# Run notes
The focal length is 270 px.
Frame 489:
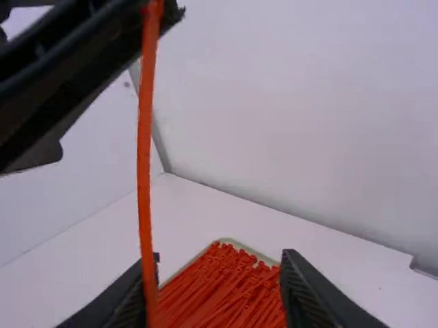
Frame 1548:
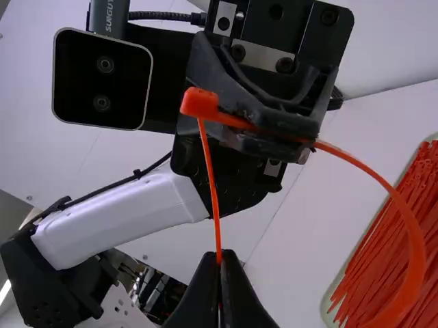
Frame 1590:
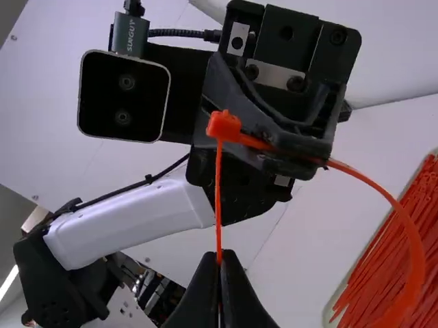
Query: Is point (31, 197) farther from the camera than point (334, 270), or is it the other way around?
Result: Point (31, 197)
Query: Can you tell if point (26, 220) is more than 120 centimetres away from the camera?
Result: Yes
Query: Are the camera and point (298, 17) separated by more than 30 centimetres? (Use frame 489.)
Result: Yes
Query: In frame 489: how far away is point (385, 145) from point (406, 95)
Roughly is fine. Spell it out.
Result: Eight centimetres
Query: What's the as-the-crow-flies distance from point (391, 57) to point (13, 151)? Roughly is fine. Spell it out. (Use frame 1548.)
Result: One hundred three centimetres
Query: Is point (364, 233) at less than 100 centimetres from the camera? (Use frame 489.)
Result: Yes
